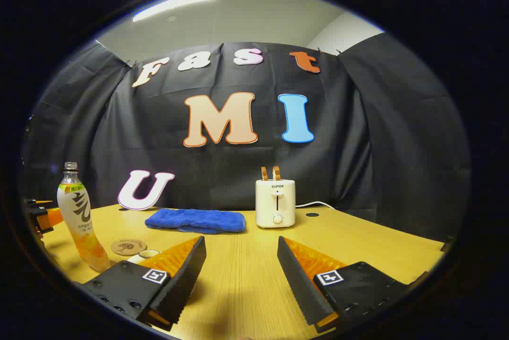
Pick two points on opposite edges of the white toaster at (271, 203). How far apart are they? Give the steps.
True size ≈ 12.4 cm
Edge pixels: (255, 203), (295, 203)
Size in the image = 295 − 255 = 40 px
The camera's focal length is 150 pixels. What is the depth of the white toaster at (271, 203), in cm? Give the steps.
Distance = focal length × true size / size in the image = 150 × 12.4 / 40 = 46.5 cm
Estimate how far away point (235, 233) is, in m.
0.427
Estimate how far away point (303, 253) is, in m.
0.106
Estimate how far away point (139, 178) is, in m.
0.711
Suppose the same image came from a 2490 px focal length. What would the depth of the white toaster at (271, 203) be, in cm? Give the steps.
Distance = focal length × true size / size in the image = 2490 × 12.4 / 40 = 771.9 cm
